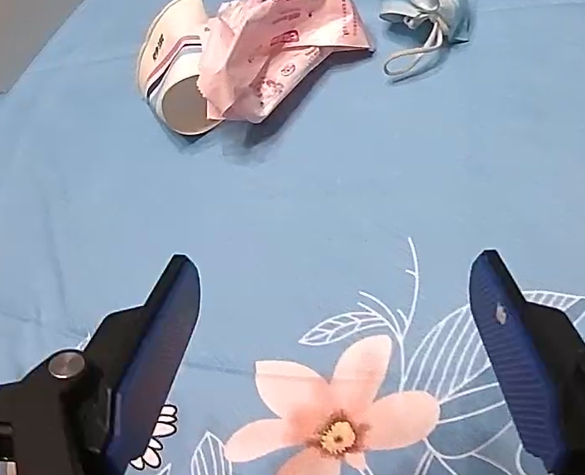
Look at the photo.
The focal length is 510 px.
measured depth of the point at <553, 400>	7.2 centimetres
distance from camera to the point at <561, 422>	6.9 centimetres
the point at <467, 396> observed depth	20.9 centimetres
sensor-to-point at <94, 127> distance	39.1 centimetres
